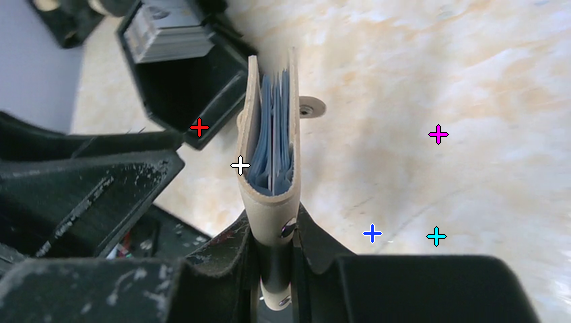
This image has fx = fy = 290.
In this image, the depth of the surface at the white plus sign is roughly 8.6 cm.
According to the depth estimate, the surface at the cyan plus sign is 22.4 cm from the camera.
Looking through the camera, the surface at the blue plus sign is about 25.1 cm away.
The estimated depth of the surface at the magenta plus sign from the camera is 22.7 cm.
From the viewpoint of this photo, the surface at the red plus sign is 32.1 cm away.
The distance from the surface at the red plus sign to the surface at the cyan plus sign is 25.2 cm.
